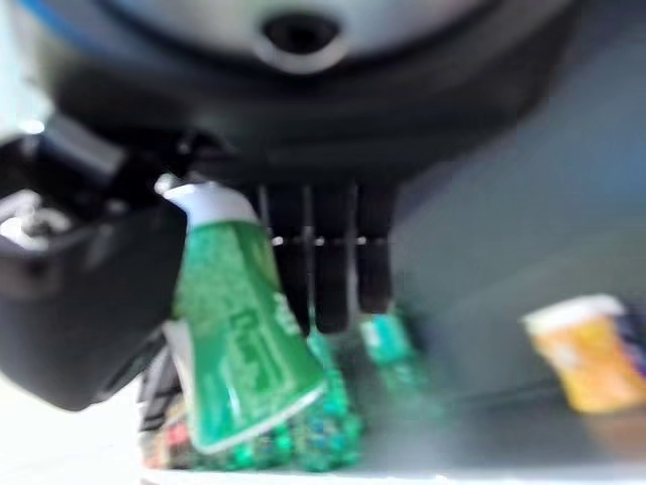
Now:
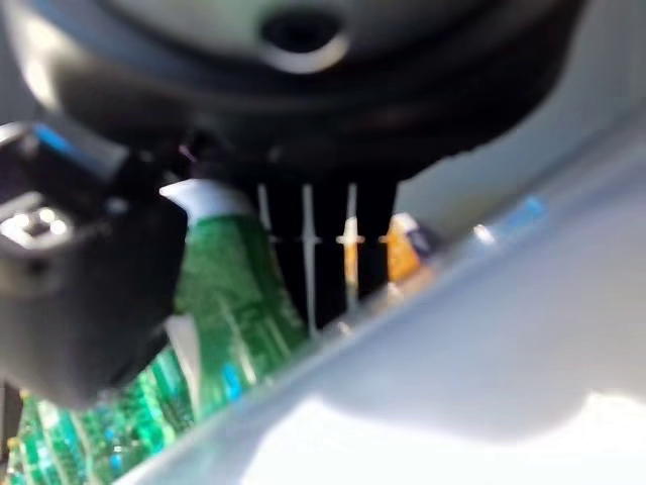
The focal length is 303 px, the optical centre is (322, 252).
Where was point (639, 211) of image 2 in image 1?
out of view
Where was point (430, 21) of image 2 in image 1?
on the gripper
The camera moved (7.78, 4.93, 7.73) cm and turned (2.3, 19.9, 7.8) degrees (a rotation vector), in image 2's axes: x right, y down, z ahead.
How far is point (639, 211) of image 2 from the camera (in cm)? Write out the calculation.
In image 1: out of view, so can't triangulate
Depth by eye: about 8.9 cm
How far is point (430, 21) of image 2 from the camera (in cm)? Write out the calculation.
In image 1: it moves with the camera, so can't triangulate
Depth by eye: about 4.5 cm
